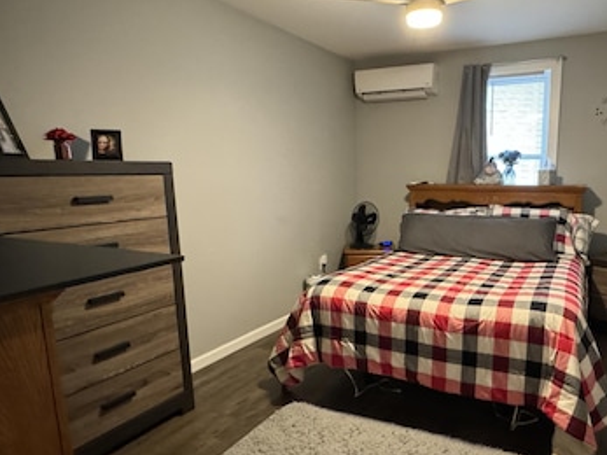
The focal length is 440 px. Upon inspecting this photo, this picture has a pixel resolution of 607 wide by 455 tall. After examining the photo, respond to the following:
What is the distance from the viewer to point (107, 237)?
224 centimetres

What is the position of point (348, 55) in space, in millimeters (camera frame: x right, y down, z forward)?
(491, -1646, 4342)

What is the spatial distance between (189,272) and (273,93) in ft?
5.04

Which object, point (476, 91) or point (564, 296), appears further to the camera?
point (476, 91)

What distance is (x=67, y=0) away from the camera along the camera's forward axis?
8.16 ft

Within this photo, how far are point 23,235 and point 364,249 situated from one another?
2.82 meters

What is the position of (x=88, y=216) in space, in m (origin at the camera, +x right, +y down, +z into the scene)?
(-0.89, -0.04, 2.17)

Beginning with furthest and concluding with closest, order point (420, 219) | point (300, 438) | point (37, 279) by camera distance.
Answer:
point (420, 219) → point (300, 438) → point (37, 279)

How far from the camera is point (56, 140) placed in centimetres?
226

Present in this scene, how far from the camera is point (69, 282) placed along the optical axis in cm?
81

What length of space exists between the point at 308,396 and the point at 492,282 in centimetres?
126

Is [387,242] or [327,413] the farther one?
[387,242]

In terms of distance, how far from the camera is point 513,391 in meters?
1.82

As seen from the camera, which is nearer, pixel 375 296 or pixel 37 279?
pixel 37 279

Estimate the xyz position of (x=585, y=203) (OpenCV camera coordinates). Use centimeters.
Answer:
(242, -20, 339)

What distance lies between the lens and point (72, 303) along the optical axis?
208 centimetres

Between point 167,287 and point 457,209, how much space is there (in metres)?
2.52

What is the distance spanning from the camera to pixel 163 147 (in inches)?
115

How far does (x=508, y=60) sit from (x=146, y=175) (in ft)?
10.2

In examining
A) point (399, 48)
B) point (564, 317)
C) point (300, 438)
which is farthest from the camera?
point (399, 48)

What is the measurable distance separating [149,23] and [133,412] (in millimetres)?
2103

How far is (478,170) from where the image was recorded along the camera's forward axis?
3.84m

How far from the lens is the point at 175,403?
2.47 meters
